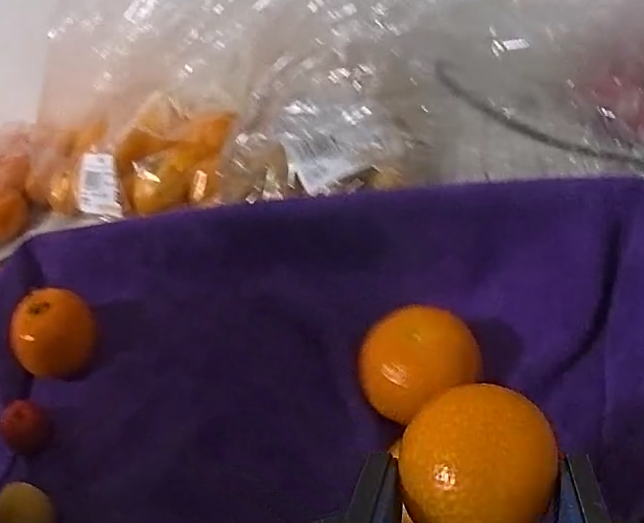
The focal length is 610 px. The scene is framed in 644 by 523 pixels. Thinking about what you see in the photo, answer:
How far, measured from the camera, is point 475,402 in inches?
4.31

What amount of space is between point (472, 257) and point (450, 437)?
137mm

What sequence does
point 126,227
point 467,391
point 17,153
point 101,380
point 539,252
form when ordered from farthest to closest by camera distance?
1. point 17,153
2. point 126,227
3. point 101,380
4. point 539,252
5. point 467,391

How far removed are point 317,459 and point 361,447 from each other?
0.66 inches

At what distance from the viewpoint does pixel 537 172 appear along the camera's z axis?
249 mm

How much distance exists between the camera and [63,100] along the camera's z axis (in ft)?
1.20

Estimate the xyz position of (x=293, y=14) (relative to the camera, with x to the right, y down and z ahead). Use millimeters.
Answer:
(-20, -123, 288)

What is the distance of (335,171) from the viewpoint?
287mm

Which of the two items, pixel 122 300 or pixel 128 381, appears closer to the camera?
pixel 128 381

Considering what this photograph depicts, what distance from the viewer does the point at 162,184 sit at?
32.8 centimetres

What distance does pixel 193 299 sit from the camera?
0.28m

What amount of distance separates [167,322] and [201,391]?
0.05 m

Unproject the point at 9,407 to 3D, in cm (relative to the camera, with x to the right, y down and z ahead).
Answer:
(-14.6, 6.0, 24.5)

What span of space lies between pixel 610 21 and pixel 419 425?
16.3cm

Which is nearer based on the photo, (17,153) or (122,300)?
(122,300)

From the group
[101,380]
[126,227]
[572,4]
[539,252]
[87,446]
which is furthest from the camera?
[126,227]

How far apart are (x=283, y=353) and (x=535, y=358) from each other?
0.10 m

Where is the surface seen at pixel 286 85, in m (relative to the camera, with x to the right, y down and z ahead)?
(-0.019, -0.083, 0.279)

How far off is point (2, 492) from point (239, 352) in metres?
0.12

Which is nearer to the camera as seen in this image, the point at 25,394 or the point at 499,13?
the point at 499,13

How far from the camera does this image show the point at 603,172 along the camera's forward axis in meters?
0.23

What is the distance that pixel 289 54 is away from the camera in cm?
28.2

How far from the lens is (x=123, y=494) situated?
0.716 ft
